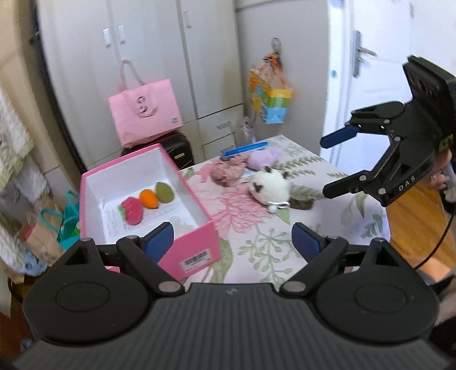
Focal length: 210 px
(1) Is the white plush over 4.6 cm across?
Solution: Yep
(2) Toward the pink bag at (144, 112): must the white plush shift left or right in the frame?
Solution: left
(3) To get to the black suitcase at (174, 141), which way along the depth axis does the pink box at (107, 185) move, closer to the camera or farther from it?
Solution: farther
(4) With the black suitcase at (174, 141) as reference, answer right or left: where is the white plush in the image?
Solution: right
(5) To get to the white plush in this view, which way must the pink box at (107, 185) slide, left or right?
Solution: right
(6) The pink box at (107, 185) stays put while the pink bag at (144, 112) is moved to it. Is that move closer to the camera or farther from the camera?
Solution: closer
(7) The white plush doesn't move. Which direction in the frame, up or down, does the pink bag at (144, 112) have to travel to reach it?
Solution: down
